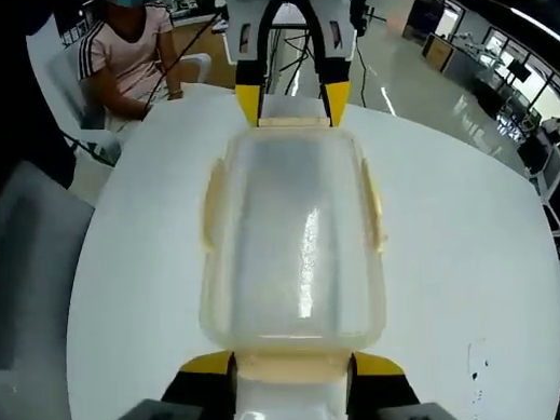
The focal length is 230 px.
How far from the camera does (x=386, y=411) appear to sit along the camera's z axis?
0.044 meters

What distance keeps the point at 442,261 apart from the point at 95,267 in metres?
0.484

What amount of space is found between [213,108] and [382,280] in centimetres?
39.9

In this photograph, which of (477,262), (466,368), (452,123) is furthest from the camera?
(452,123)

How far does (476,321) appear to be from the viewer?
0.208 m

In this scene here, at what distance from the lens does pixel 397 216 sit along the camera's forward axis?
0.286 meters

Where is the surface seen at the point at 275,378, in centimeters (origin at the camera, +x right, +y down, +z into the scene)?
(-0.3, 8.7, 9.5)

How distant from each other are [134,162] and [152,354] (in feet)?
0.957

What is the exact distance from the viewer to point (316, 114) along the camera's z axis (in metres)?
0.387

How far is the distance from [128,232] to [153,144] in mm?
167

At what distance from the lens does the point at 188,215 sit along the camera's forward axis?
0.270 meters

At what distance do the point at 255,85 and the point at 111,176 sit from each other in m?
0.296

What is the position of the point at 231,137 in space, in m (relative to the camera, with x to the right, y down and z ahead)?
(-0.077, -0.117, 0.344)

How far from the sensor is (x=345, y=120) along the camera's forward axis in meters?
0.387

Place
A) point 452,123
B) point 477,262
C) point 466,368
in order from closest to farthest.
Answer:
point 466,368 < point 477,262 < point 452,123

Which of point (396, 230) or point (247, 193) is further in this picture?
point (396, 230)

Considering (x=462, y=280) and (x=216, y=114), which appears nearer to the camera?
(x=462, y=280)

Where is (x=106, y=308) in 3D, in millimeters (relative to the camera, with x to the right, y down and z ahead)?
(-219, 111, 201)

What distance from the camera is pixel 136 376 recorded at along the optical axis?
165mm

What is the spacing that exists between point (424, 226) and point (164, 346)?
0.371 m

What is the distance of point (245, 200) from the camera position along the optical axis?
0.205 meters

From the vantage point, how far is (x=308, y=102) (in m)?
0.411
